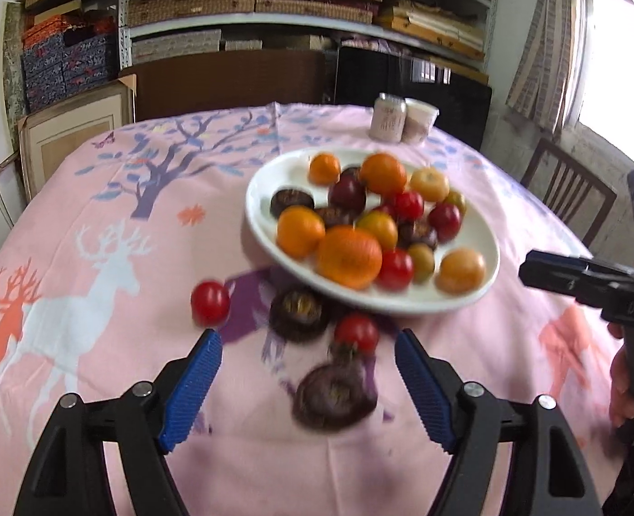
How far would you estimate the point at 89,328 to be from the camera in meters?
0.15

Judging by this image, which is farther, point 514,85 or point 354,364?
point 514,85

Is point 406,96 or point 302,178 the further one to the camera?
point 406,96

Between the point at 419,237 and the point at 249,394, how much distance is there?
0.19 meters

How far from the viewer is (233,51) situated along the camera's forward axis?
0.89m

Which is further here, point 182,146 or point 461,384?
point 182,146

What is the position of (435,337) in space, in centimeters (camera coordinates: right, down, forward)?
(9.2, 6.1, 19.7)

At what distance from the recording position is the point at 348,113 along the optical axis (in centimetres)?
61.6

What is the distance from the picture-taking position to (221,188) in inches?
12.22

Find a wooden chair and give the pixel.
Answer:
(570, 194)

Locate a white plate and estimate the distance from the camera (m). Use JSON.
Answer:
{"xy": [488, 275], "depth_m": 0.210}

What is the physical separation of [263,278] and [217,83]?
1113 millimetres

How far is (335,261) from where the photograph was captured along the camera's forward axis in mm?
187

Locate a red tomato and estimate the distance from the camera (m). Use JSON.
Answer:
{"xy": [209, 302], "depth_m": 0.173}

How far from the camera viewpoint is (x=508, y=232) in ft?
1.03

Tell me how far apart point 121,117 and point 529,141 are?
2047 millimetres

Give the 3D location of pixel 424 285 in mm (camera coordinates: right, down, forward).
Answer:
(92, 23, 225)

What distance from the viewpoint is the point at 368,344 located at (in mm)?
164

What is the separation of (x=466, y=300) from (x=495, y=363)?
0.209 feet

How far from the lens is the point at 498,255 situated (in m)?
0.23
